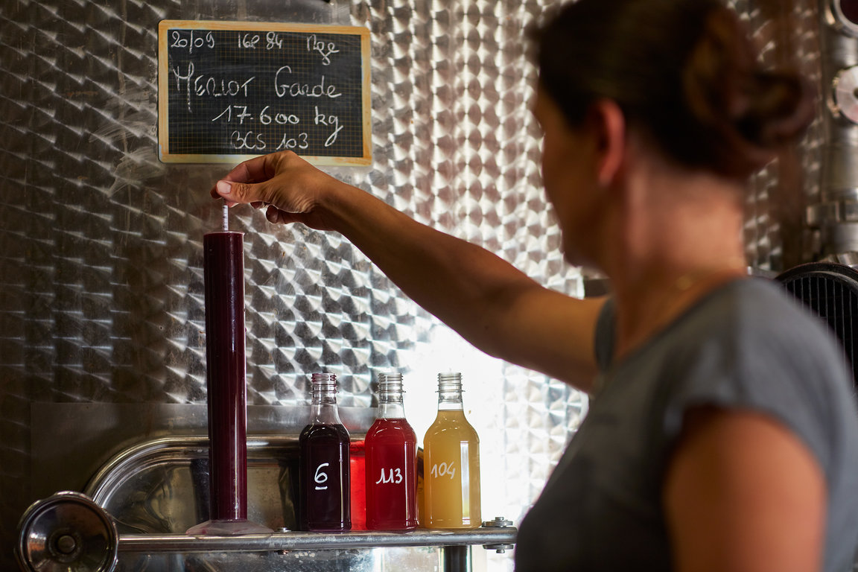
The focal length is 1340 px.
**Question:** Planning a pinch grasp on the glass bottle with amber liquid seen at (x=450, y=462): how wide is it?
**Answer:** 0.06 meters.

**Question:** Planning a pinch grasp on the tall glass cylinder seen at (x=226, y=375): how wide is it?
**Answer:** 0.04 meters.

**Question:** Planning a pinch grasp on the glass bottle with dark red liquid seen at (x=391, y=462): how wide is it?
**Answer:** 0.05 meters.

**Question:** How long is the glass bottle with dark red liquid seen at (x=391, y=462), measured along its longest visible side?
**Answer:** 0.18 meters.

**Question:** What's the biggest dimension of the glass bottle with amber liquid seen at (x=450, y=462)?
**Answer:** 0.18 meters.

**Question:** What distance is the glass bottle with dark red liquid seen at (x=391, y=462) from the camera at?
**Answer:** 1.51 meters.

